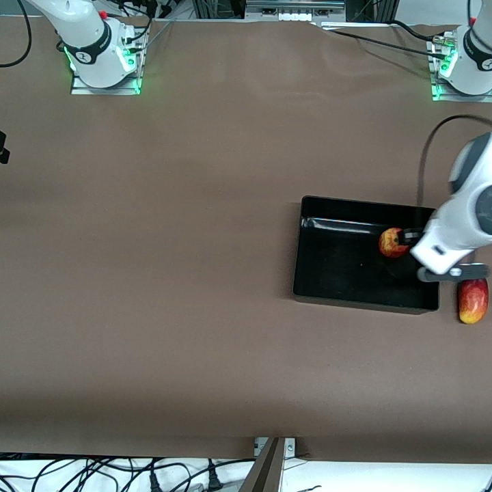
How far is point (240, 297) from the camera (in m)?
1.071
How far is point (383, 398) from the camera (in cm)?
100.0
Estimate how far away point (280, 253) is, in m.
1.107
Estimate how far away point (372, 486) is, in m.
0.950
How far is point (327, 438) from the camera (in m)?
0.960
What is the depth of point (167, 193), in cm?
116.3
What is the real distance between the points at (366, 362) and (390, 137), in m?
0.603
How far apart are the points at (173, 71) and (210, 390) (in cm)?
88.5
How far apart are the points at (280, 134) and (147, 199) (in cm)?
39.4
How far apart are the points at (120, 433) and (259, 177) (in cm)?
69.0
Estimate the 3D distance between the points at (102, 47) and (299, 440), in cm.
108.5
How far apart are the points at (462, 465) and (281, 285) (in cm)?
55.6
